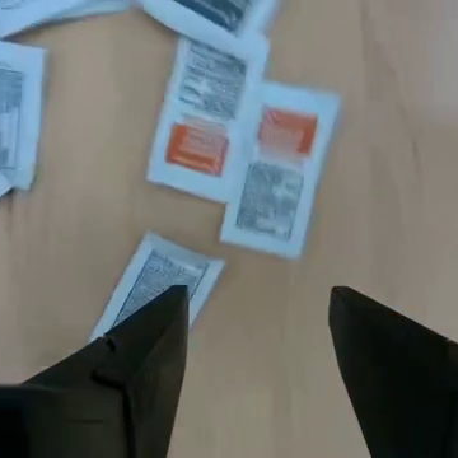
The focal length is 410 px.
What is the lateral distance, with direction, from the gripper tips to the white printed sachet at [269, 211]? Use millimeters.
It comes to 11 mm right.
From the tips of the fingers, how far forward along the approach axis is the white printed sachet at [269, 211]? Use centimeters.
Estimated 4.2 cm.
